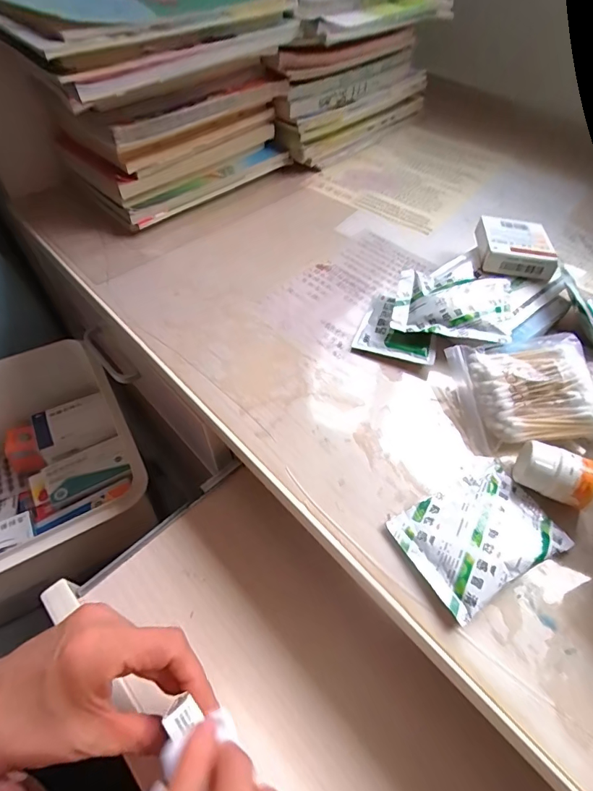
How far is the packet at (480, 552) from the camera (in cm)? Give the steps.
Endpoints: (420, 575), (530, 497)
Real span ≈ 8.6 cm
Apparent span = √((530 - 420)² + (575 - 497)²) = 135 px
Focal length ≈ 420 px
Depth = focal length × real span / apparent span = 420 × 8.6 / 135 = 26.8 cm
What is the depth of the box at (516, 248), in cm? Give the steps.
Endpoints: (476, 243), (557, 255)
Real span ≈ 7.9 cm
Apparent span = √((557 - 476)² + (255 - 243)²) = 82 px
Depth = focal length × real span / apparent span = 420 × 7.9 / 82 = 40.5 cm
